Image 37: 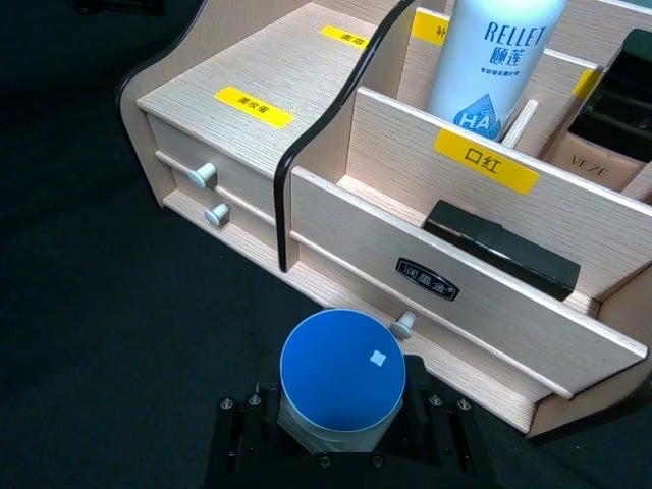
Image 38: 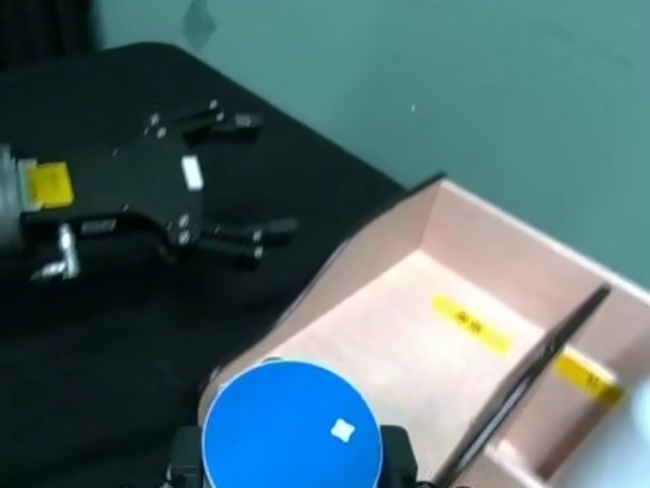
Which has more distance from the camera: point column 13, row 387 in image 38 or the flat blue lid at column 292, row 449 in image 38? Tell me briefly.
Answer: Looks like point column 13, row 387 in image 38.
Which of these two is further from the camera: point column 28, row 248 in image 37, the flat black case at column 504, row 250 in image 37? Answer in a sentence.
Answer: Point column 28, row 248 in image 37 lies farther out.
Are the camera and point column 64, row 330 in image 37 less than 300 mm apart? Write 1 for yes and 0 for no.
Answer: 1
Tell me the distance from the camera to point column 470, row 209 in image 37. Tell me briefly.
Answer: 214 mm.
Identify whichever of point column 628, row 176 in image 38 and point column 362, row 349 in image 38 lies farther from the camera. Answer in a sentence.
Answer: Point column 628, row 176 in image 38 is the farther one.
